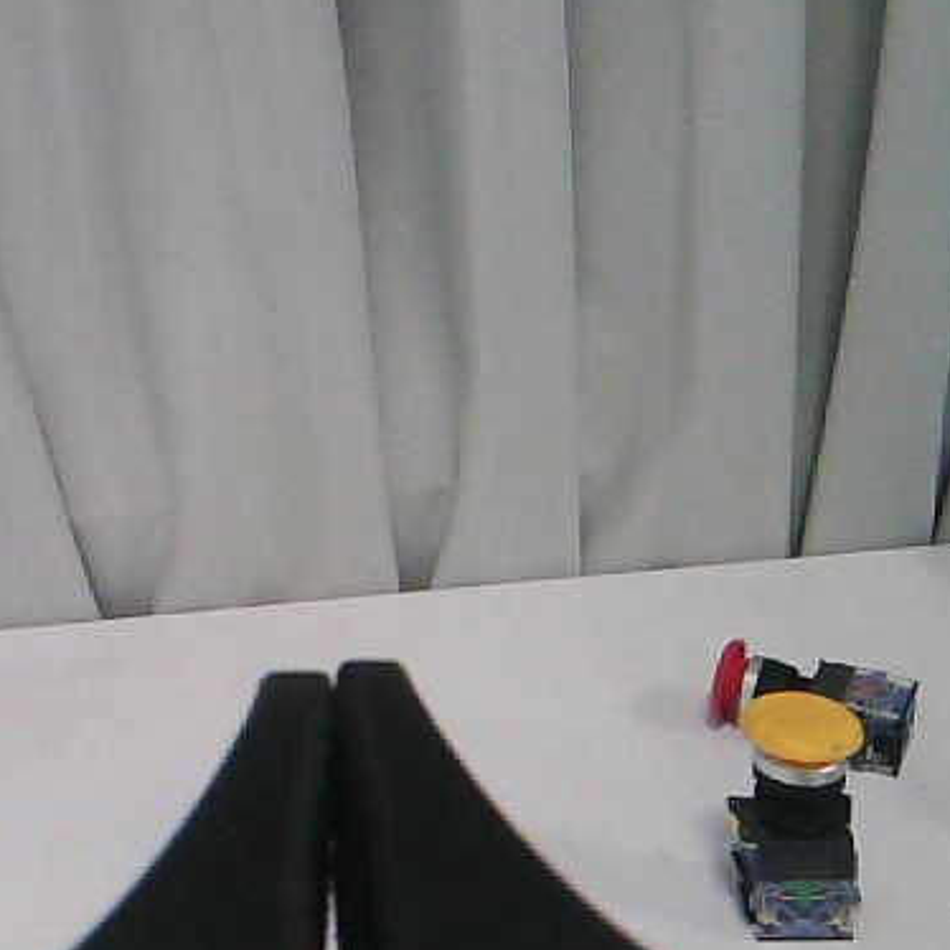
the yellow cap at pixel (801, 730) breadth	37 mm
the yellow cap at pixel (801, 730) depth (from camera)	401 mm
